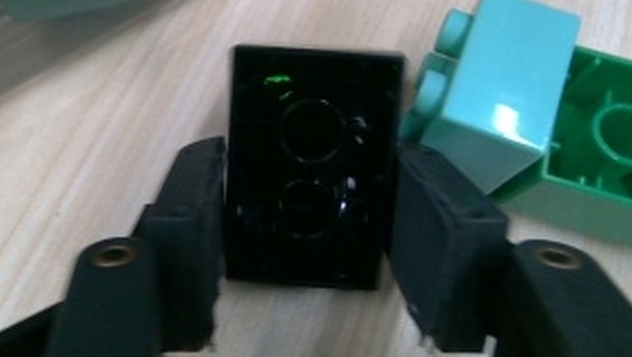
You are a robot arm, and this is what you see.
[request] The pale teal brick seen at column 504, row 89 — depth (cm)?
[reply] About 9.1 centimetres from the camera.
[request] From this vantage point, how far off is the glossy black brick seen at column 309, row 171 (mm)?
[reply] It's 87 millimetres away.
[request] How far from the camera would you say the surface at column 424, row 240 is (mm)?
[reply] It's roughly 78 millimetres from the lens.
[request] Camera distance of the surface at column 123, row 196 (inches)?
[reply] 4.4 inches from the camera.
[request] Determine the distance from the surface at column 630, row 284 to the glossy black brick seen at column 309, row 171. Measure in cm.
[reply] Best guess: 7.9 centimetres.
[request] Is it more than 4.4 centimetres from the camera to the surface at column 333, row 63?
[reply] yes
